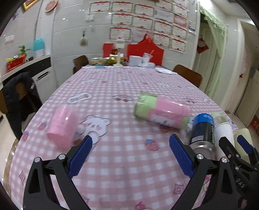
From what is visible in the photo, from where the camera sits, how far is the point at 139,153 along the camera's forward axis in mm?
176

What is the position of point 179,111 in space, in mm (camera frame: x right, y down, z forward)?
(109, 8, 204)

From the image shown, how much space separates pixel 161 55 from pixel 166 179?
1.17 metres

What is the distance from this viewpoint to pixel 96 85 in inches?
16.07

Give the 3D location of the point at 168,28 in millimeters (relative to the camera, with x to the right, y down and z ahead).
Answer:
(509, -1068, 944)

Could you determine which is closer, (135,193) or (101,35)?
(135,193)

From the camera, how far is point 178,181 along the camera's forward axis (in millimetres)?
126

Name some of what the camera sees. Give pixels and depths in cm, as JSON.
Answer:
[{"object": "pink cup", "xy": [62, 127], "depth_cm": 14.2}, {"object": "checked tablecloth", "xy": [129, 161], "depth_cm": 16.1}]

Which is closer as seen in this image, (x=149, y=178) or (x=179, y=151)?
(x=179, y=151)

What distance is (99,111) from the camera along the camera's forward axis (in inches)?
10.57

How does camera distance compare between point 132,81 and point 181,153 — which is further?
point 132,81

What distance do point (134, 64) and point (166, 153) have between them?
82.8 centimetres

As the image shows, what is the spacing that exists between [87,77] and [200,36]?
98.94 inches

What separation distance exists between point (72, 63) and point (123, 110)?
1255mm

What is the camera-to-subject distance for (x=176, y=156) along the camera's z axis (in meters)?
0.09

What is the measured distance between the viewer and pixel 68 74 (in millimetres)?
1153

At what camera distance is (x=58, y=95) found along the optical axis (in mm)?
315

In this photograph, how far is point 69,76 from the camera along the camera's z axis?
116.8cm
